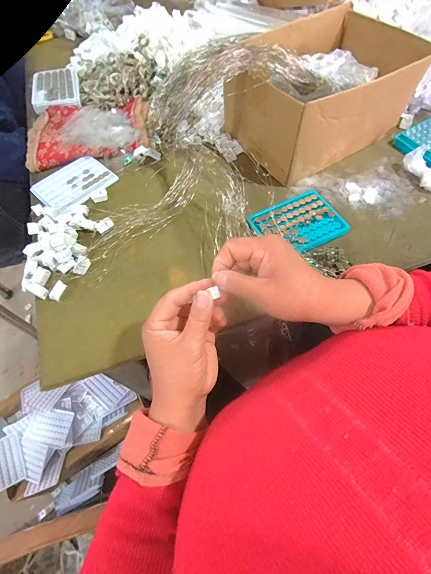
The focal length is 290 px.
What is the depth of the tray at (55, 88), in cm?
64.4
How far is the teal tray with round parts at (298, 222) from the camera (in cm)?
45.3
